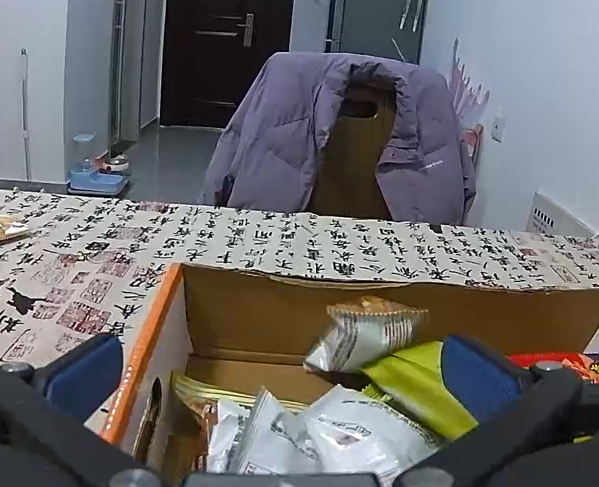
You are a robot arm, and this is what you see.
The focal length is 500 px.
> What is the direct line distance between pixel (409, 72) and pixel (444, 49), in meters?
About 1.53m
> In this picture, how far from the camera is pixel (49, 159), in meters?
About 2.49m
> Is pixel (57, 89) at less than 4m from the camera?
Yes
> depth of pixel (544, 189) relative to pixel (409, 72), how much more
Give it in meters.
About 0.35m
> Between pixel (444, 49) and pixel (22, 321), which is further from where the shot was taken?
Pixel (444, 49)
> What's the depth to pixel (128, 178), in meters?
About 2.77m
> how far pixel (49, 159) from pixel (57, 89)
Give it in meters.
About 0.40m
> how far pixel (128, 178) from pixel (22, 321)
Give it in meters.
About 2.60m
